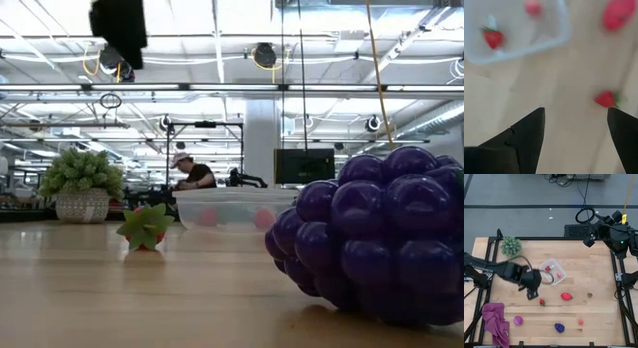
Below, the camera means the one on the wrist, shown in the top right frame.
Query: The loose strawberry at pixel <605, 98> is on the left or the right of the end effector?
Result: right
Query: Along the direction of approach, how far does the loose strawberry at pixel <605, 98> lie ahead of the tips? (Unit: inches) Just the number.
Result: 6.5
